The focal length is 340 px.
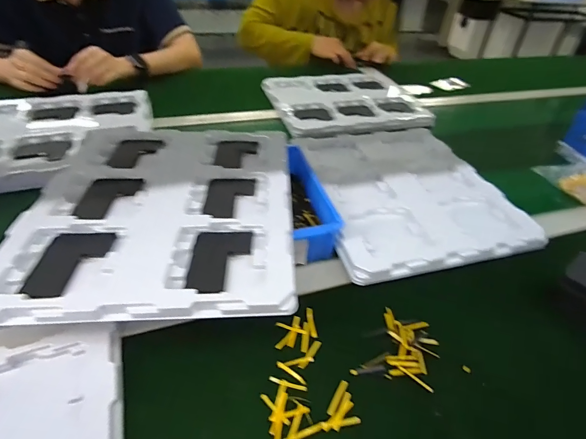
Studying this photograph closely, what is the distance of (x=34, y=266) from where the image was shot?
337 millimetres

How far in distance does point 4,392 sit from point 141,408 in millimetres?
119

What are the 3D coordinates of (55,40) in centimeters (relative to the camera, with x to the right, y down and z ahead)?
(-60.8, -46.1, 91.4)

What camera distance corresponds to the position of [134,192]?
0.424 m

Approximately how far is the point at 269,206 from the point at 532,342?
12.76 inches

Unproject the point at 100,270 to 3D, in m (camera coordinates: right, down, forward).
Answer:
(-0.178, 0.047, 0.330)

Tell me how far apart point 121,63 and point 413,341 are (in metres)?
0.806

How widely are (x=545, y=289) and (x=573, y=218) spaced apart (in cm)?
23.9

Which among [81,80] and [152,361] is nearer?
[152,361]

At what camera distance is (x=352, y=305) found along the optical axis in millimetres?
386

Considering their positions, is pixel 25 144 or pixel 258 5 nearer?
pixel 25 144

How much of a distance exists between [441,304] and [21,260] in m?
0.432

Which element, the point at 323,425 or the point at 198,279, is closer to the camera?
the point at 323,425

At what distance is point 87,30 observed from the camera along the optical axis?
3.074ft

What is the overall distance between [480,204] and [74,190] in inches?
21.34

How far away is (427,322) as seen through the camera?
37.0 centimetres

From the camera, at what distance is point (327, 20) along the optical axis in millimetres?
1054

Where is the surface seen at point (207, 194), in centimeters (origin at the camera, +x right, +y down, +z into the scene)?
(-10.3, -3.1, 42.6)

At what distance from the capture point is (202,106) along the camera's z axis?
3.117 ft

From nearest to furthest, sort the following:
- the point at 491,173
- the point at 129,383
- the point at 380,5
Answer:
the point at 129,383 < the point at 491,173 < the point at 380,5

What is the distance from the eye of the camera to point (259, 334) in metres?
0.355

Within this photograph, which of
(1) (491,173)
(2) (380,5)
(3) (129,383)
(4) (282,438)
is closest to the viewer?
(4) (282,438)

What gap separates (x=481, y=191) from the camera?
1.697 ft
